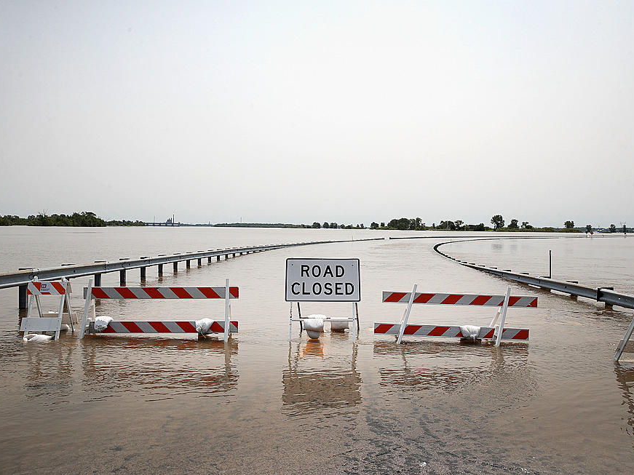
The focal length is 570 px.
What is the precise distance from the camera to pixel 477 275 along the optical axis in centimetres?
2770

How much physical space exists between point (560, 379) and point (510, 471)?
11.6ft

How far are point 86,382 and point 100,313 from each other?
683 cm

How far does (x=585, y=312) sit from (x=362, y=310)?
577 centimetres

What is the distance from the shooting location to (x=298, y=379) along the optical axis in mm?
7572

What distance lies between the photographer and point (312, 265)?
11.0 m

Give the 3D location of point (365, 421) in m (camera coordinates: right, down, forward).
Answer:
(0.49, 1.88, 5.82)

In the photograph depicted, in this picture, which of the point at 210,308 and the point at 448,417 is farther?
the point at 210,308

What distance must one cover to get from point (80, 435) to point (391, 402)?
129 inches

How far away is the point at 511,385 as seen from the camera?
24.0 ft

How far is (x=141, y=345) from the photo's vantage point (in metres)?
9.94

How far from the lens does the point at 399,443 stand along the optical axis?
5.20 m

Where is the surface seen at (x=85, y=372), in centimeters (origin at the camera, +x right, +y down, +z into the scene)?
(-318, 186, 781)

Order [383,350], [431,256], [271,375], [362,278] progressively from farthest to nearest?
[431,256] > [362,278] > [383,350] > [271,375]

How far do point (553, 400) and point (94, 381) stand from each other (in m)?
5.66

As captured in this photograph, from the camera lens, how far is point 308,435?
540 cm

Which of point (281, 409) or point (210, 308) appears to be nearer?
point (281, 409)

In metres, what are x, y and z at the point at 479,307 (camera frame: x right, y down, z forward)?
(4.32, 1.87, 15.23)

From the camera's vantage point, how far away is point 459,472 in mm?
4613

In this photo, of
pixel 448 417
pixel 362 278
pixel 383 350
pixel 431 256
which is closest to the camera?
pixel 448 417

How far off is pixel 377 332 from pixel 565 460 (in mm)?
5769

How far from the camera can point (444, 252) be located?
2191 inches

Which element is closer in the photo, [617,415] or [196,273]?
[617,415]
